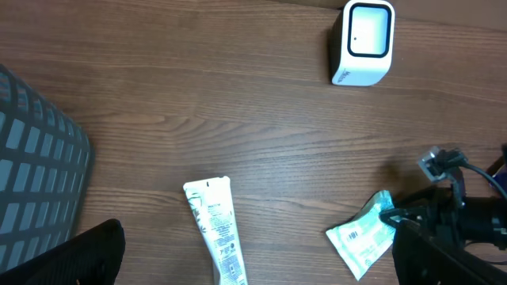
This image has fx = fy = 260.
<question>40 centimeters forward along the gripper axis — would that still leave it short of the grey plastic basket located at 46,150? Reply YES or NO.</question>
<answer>NO.</answer>
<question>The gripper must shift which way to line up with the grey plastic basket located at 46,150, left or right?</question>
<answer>Left.</answer>
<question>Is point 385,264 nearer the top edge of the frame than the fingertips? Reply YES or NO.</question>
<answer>NO.</answer>
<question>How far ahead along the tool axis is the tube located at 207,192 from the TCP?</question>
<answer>24.2 centimeters.</answer>
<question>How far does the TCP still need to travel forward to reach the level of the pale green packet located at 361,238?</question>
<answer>22.8 centimeters.</answer>
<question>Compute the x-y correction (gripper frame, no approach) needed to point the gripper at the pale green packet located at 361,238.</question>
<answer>Right 17.0 centimeters; down 24.3 centimeters.</answer>
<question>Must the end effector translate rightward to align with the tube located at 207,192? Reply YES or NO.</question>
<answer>NO.</answer>
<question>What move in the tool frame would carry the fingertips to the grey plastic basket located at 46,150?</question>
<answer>Left 21.8 centimeters; down 5.1 centimeters; forward 16.5 centimeters.</answer>
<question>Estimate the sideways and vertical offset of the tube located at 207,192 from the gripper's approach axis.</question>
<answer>Left 7.1 centimeters; down 16.4 centimeters.</answer>
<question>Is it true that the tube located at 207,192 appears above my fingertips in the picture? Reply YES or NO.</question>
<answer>YES.</answer>
